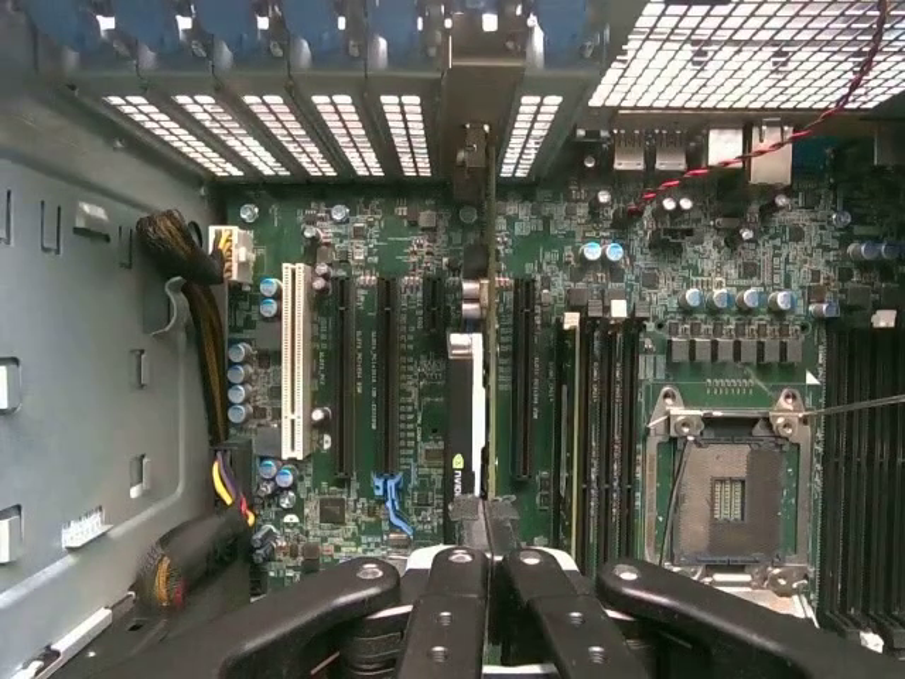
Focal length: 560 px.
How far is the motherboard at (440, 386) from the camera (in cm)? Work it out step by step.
True span ≈ 27.0 cm
Endpoints: (230, 389), (823, 382)
Span in pixels = sqrt((823 - 230)^2 + (389 - 382)^2) = 593 px
Depth = focal length * true span / span in pixels = 560 * 27.0 / 593 = 25.5 cm
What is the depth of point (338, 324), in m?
0.251
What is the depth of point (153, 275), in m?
0.207
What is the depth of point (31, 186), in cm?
14.6
